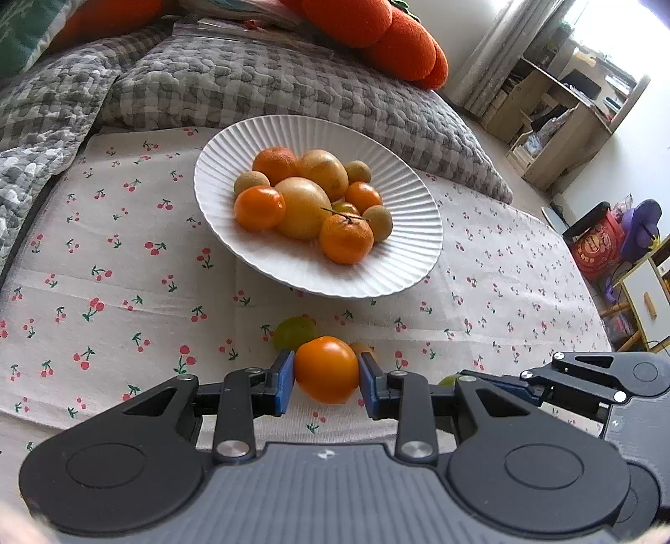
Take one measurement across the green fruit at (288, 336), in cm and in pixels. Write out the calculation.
Actual span ≈ 2.8 cm
Endpoints: (274, 346), (312, 321)
Span in pixels = √((312 - 274)² + (346 - 321)²) = 45 px
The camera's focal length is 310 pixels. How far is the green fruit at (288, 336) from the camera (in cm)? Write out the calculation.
Depth = focal length × actual span / span in pixels = 310 × 2.8 / 45 = 19.3 cm
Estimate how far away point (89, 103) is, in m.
0.201
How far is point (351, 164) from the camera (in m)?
0.267
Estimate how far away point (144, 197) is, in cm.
22.5
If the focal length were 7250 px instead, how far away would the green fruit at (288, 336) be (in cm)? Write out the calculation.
Depth = focal length × actual span / span in pixels = 7250 × 2.8 / 45 = 451.1 cm
